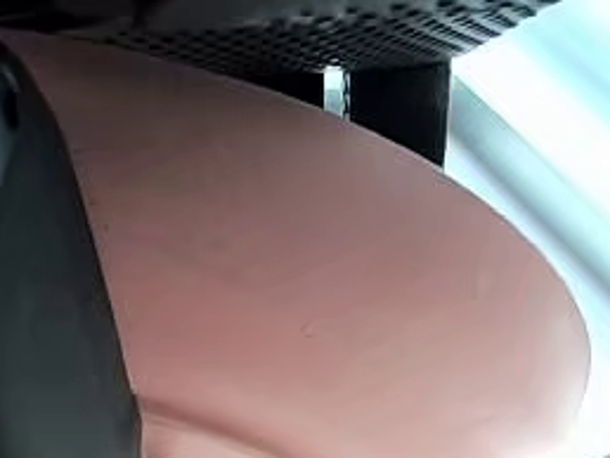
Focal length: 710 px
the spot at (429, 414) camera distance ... 8.9 centimeters
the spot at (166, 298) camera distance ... 7.7 centimeters
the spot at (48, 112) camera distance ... 6.1 centimeters
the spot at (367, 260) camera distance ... 8.2 centimeters
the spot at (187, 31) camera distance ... 6.8 centimeters
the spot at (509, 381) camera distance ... 9.2 centimeters
